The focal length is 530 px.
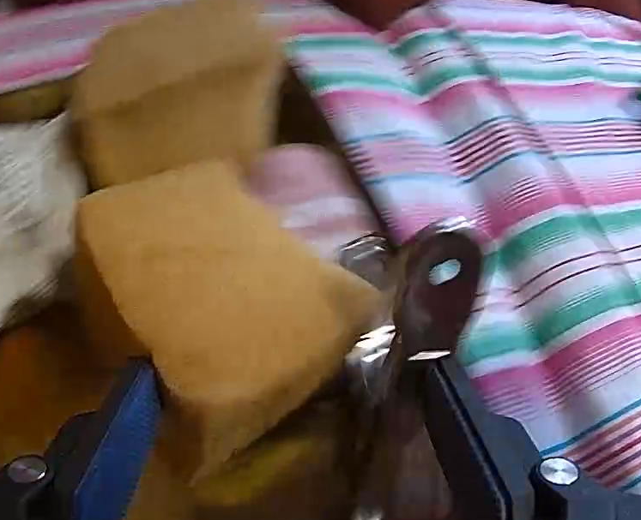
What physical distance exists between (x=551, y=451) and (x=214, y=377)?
0.15 meters

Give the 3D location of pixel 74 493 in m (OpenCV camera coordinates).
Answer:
(-0.037, 0.036, 0.069)

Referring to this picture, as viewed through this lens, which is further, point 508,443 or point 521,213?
point 521,213

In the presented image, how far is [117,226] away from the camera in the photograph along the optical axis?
0.421 feet

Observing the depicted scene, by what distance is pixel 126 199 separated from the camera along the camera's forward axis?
13.4 centimetres

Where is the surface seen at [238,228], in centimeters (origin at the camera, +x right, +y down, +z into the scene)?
(-2.1, -0.8, 13.6)

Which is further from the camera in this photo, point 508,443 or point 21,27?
point 21,27

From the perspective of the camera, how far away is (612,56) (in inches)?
15.34

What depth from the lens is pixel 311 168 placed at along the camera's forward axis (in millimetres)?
193

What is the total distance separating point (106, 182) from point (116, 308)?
9.1 centimetres

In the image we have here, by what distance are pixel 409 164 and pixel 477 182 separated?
40 mm

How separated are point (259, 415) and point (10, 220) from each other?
0.355ft

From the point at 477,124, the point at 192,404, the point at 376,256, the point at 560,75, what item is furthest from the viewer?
the point at 560,75

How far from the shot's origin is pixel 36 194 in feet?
0.54

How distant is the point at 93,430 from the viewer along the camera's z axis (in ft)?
0.28

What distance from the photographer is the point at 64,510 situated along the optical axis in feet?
0.22

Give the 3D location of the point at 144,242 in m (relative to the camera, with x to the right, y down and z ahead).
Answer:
(-0.044, -0.004, 0.127)

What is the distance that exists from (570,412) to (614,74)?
30.8 cm

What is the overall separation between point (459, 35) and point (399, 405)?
31.6cm

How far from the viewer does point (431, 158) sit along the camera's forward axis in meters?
0.28

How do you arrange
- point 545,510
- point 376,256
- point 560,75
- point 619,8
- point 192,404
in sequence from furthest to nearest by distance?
point 619,8 > point 560,75 > point 376,256 > point 192,404 > point 545,510

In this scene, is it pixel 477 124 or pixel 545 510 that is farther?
pixel 477 124

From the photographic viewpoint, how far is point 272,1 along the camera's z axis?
1.195 ft
